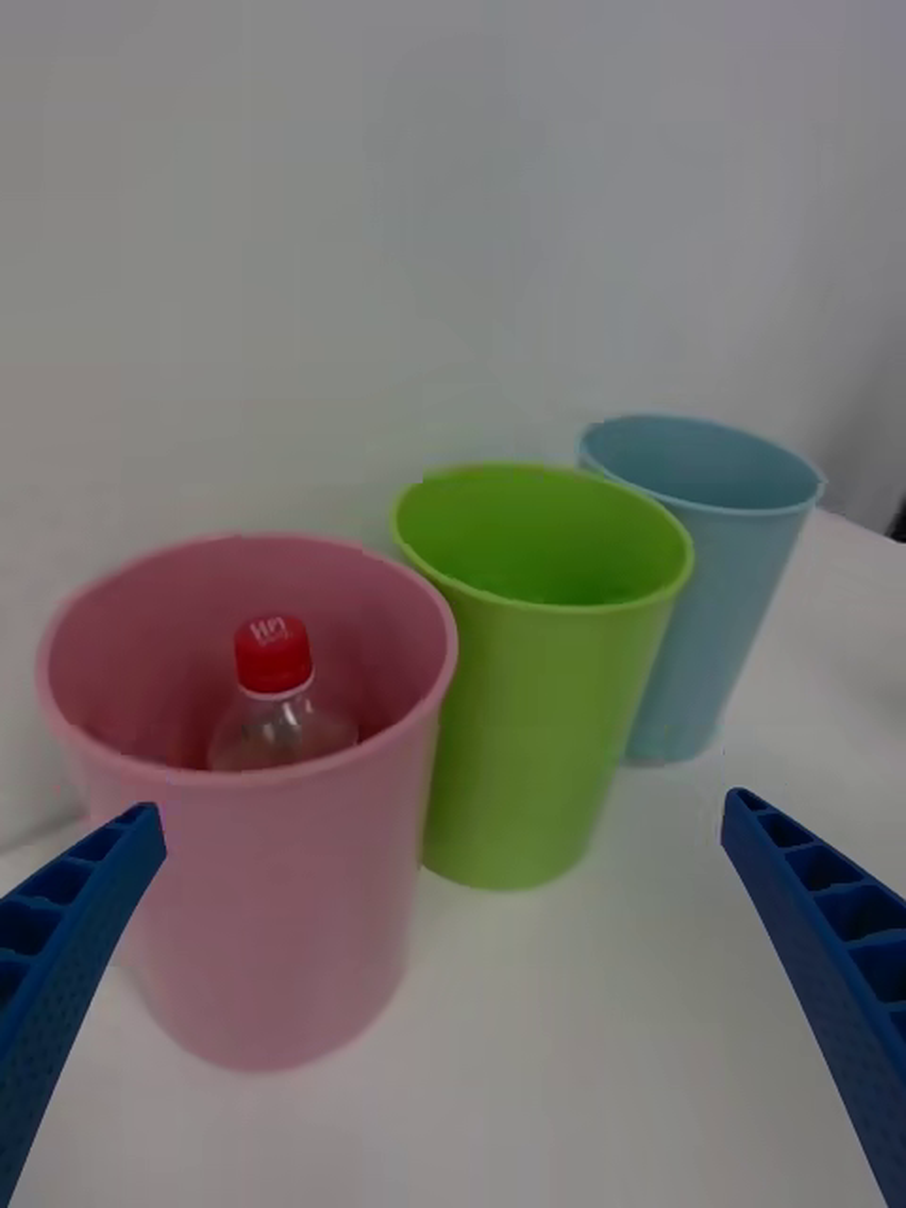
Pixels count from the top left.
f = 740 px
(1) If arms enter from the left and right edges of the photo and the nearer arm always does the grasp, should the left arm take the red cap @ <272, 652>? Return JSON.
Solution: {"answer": "yes"}
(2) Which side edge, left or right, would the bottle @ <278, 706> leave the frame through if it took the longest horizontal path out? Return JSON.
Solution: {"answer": "right"}
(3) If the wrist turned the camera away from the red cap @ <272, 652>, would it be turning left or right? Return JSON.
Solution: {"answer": "right"}
